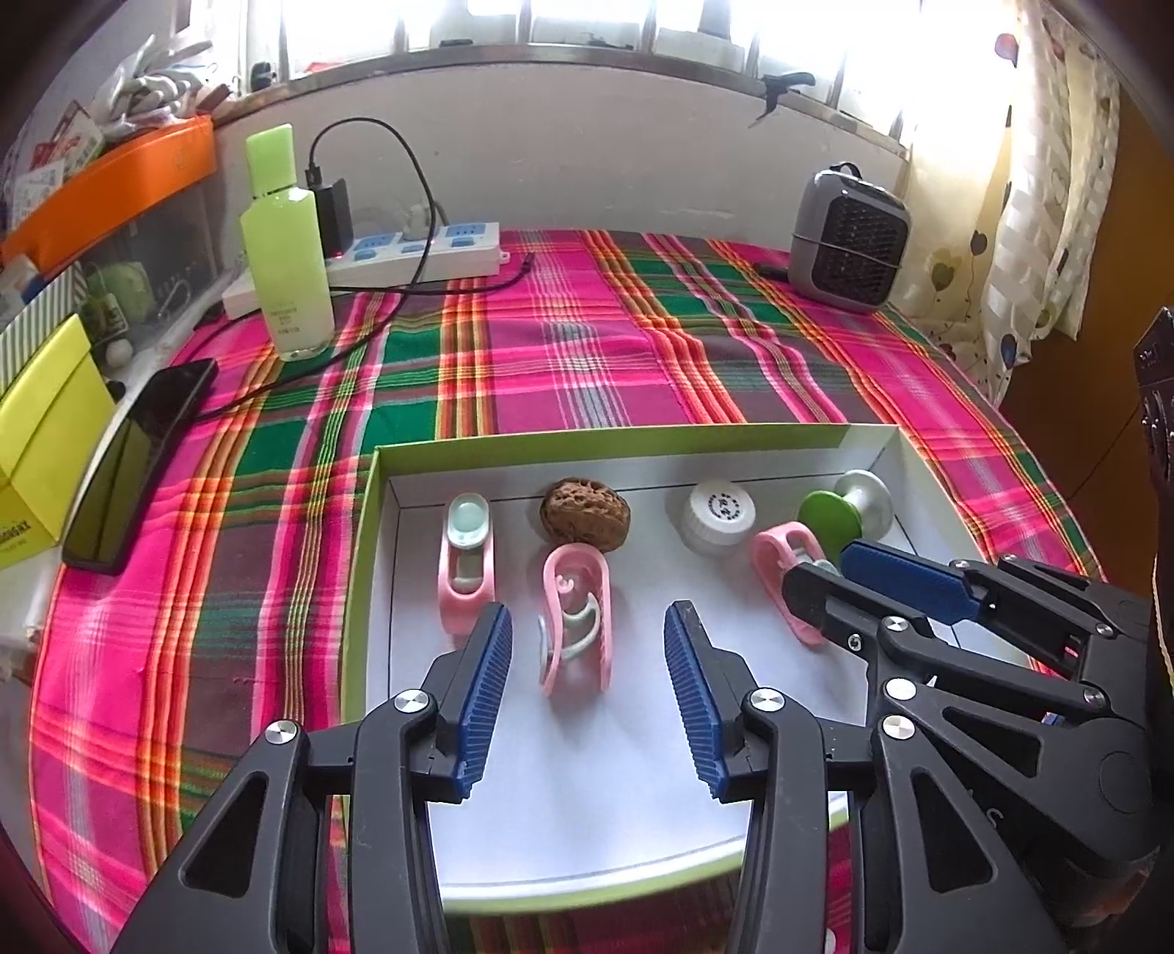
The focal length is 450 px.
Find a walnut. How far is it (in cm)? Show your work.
Location: (580, 511)
Opposite edges: (540, 505), (630, 522)
Apparent span = √((630 − 540)² + (522 − 505)²) = 92 px
Real span ≈ 3.1 cm
Distance from the camera = focal length × real span ÷ apparent span = 450 × 3.1 ÷ 92 = 15.2 cm
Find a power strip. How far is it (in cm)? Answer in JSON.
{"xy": [467, 249], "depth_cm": 30.4}
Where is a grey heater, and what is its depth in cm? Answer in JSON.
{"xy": [850, 227], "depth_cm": 29.7}
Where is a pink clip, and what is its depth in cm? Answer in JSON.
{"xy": [577, 584], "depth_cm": 14.9}
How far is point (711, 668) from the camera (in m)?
0.088
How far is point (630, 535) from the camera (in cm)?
17.7
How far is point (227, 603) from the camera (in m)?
0.140
